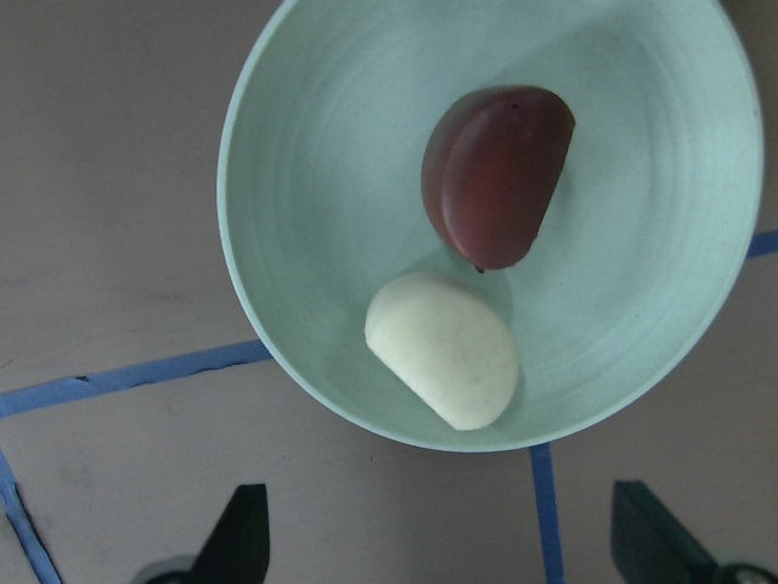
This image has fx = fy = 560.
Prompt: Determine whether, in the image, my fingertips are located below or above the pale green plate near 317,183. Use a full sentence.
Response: The fingertips appear below the pale green plate near 317,183 in the image.

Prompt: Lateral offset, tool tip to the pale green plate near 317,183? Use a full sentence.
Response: To line the gripper up with the pale green plate near 317,183, it needs to move 4.1 centimeters to the left.

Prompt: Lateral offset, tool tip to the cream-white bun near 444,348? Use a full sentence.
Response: To line the gripper up with the cream-white bun near 444,348, it needs to move 0.6 centimeters to the right.

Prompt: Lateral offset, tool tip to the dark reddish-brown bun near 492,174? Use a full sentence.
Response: To line the gripper up with the dark reddish-brown bun near 492,174, it needs to move 2.0 centimeters to the right.

